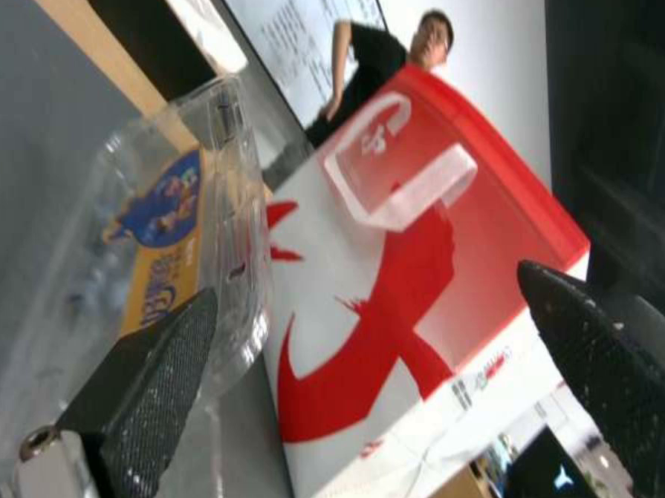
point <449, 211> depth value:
0.32 metres
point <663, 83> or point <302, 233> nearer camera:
point <302, 233>
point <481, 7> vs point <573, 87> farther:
point <573, 87>
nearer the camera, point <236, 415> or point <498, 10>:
point <236, 415>
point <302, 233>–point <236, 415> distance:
0.17 metres
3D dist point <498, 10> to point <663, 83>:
1.62 metres
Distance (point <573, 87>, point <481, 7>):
1.47 metres
